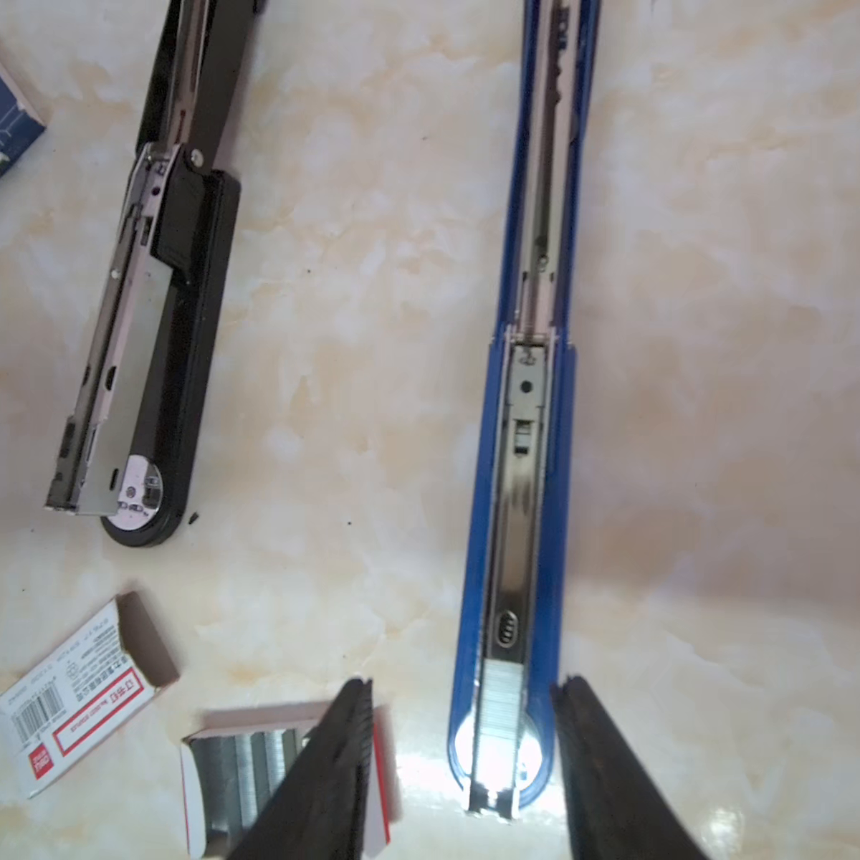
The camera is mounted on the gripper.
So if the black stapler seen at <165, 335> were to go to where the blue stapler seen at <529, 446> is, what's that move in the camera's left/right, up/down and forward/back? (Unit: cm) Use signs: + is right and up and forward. 14.3, -4.1, -4.3
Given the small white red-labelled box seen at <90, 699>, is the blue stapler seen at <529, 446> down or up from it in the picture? up
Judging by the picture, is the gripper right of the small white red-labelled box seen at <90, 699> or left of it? right
